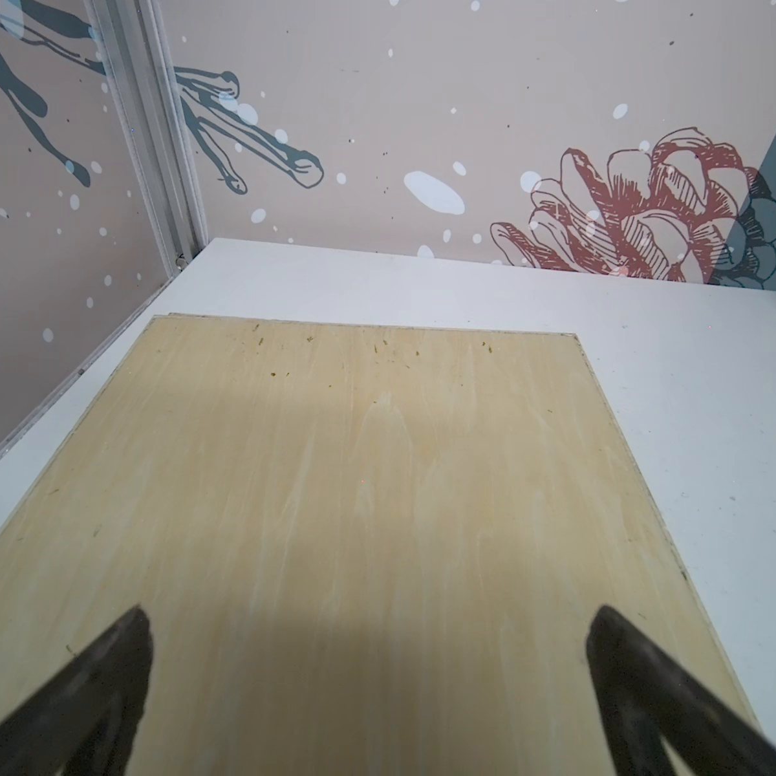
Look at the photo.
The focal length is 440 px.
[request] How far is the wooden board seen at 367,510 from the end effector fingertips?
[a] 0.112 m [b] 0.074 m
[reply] a
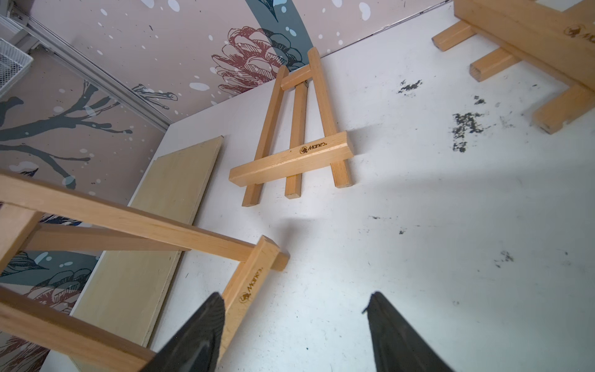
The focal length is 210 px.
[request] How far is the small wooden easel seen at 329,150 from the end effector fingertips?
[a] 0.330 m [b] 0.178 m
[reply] b
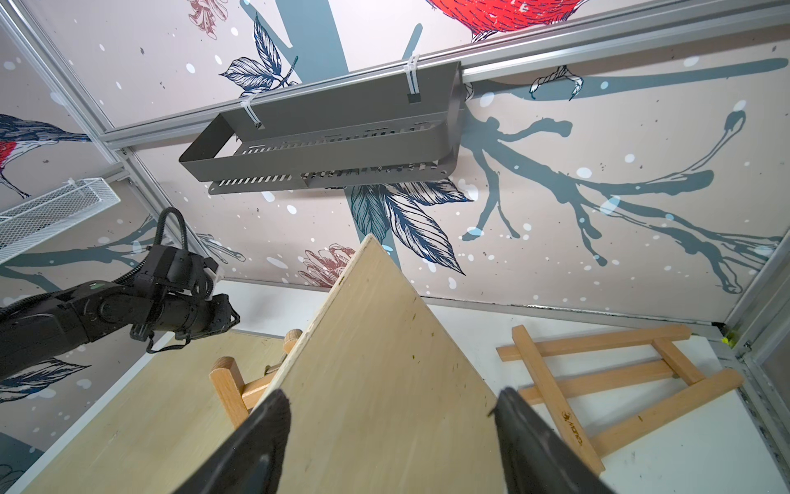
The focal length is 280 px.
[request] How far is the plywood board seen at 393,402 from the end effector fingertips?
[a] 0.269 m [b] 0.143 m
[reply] b
